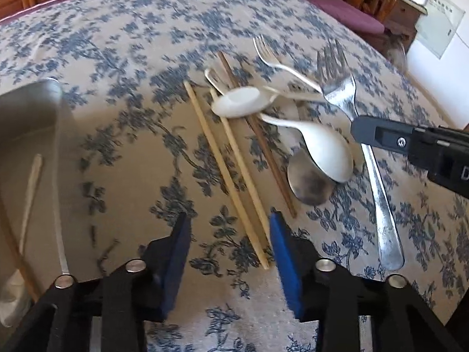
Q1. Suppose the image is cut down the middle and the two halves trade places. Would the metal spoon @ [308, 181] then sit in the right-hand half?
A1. No

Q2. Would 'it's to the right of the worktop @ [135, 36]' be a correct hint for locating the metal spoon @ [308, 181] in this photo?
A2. Yes

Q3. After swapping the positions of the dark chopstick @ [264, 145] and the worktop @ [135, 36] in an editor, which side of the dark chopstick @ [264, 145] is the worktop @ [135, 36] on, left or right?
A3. Right

